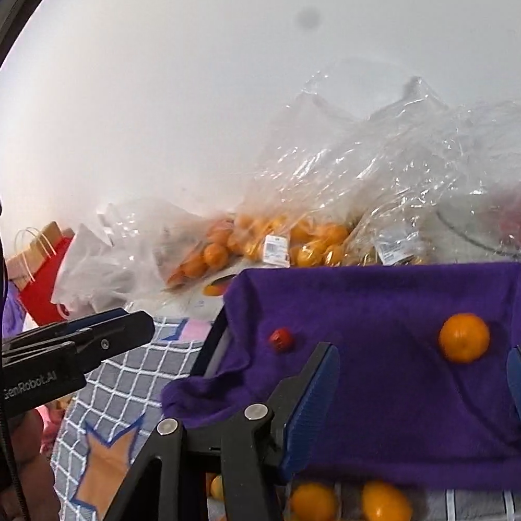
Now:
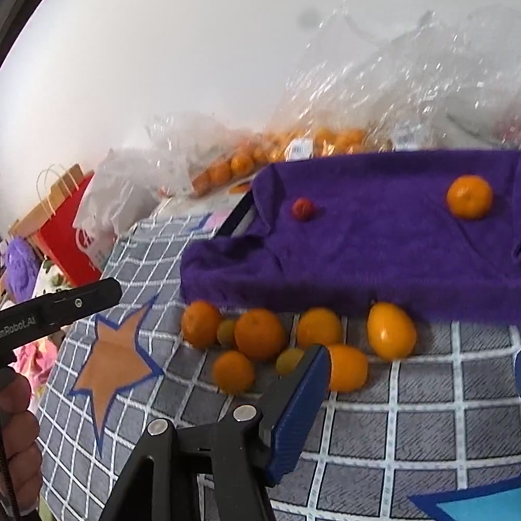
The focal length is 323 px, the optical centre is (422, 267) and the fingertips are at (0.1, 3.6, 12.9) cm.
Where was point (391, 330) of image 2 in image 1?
[387, 508]
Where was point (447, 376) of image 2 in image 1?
out of view
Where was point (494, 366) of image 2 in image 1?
out of view
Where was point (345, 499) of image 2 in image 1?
out of view
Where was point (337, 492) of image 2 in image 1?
out of view
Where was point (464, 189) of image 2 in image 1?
[459, 333]
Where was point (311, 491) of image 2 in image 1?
out of view
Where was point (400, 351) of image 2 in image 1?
out of view
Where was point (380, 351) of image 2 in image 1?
out of view
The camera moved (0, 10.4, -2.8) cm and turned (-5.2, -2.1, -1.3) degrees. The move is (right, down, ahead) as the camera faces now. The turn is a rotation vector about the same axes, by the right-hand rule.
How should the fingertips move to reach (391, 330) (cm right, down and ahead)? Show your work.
In image 1: (387, 508)
Lens distortion: too large to triangulate
Depth: about 20.8 cm
Right of the camera = (x - centre x) * depth / focal length = (391 - 422) * 20.8 / 323 = -2.0 cm
Down from the camera = (y - centre y) * depth / focal length = (330 - 267) * 20.8 / 323 = 4.1 cm
Offset = (right, down, depth) - fingertips = (-2.0, 4.1, 20.8) - (0.1, 3.6, 12.9) = (-2.1, 0.5, 7.9) cm
Between the fingers? no
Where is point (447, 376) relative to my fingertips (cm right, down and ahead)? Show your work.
In image 1: out of view, so can't triangulate
Depth: about 20.5 cm
Right of the camera: about 1.7 cm
Down from the camera: about 7.2 cm
Offset = (right, down, depth) - fingertips = (1.7, 7.2, 20.5) - (0.1, 3.6, 12.9) = (1.6, 3.6, 7.6) cm
Between the fingers? no
